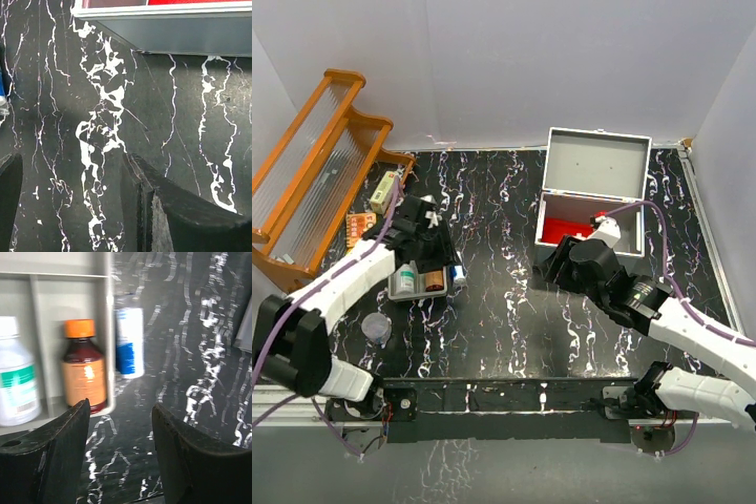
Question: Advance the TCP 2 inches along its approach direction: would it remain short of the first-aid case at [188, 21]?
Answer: Yes.

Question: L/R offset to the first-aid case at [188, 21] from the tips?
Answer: Right by 2.8 inches.

